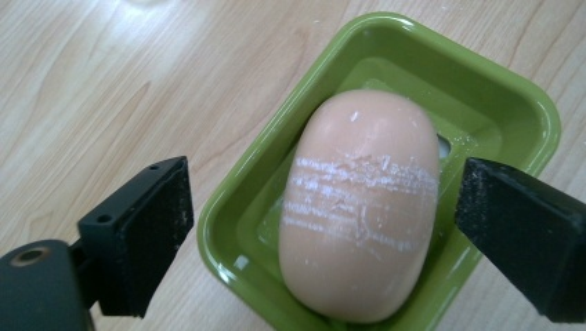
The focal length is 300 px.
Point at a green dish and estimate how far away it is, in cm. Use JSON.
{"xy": [514, 104], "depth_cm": 11.4}
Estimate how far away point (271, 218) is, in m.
0.140
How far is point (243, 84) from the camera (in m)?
0.167
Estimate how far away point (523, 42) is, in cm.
14.8
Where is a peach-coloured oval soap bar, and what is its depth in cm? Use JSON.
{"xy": [360, 207], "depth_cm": 10.6}
